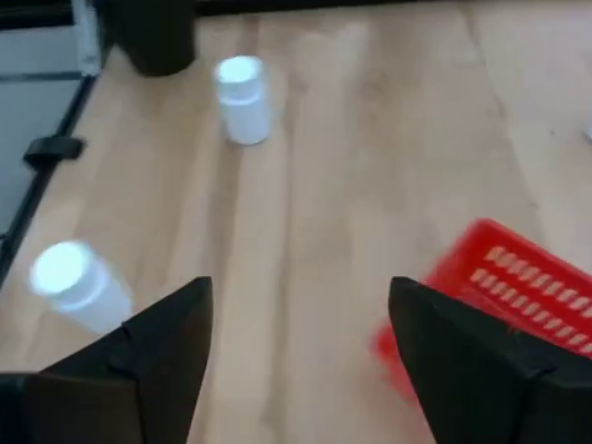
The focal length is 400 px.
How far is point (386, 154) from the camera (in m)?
0.344
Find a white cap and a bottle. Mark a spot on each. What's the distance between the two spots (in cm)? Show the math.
White cap: pixel (65, 269), depth: about 23.5 cm
Bottle: pixel (88, 294), depth: about 24.1 cm
Difference across the image: about 1.9 cm
Depth difference = 24.1 - 23.5 = 0.6 cm
Distance = sqrt(difference across the image^2 + depth difference^2) = sqrt(1.9^2 + 0.6^2) = 2.0 cm
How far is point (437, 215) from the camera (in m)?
0.306
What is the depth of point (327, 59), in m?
0.424
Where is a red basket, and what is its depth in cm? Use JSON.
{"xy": [496, 271], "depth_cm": 25.0}
